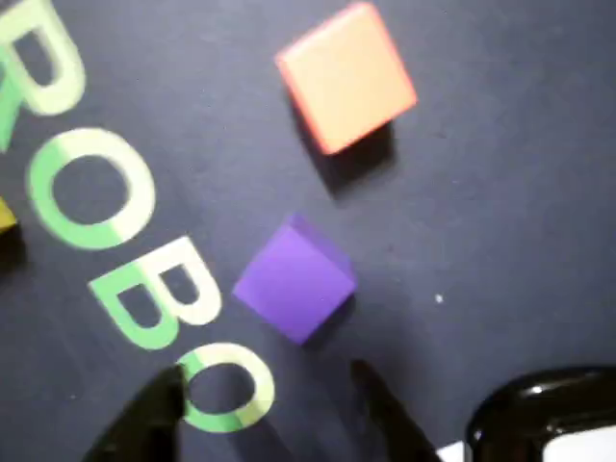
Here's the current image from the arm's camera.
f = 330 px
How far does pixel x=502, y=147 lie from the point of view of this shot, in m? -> Roughly 0.100 m from the viewpoint.
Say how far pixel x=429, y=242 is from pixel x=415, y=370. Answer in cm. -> Roughly 4.8 cm in a straight line.
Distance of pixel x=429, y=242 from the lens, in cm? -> Approximately 10.8 cm.
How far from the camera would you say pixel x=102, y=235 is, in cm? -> It's about 10.5 cm away.
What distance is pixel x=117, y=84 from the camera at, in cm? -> 9.3 cm from the camera.
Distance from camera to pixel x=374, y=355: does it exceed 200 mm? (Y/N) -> N.
